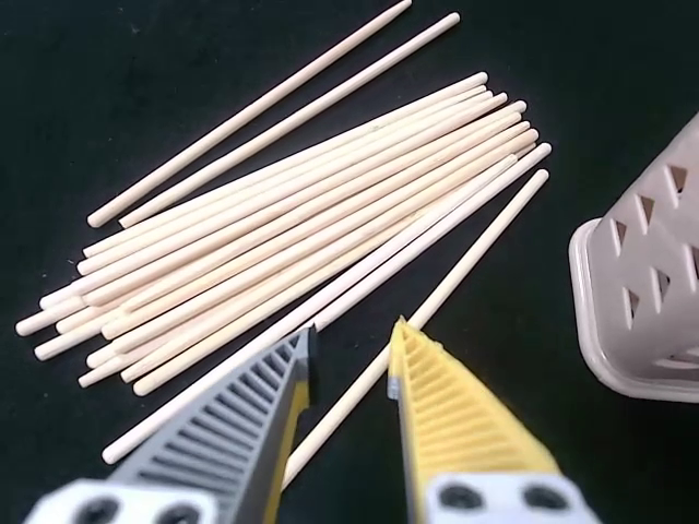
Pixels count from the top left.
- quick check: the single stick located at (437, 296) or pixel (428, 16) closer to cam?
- The single stick located at (437, 296)
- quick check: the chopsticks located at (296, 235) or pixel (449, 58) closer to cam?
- The chopsticks located at (296, 235)
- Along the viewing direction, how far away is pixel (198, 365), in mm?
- ~179 millimeters
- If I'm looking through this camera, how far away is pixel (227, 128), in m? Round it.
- ~0.22 meters
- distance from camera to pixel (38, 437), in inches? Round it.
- ~7 inches
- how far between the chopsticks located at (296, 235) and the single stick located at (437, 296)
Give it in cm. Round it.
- ~6 centimeters
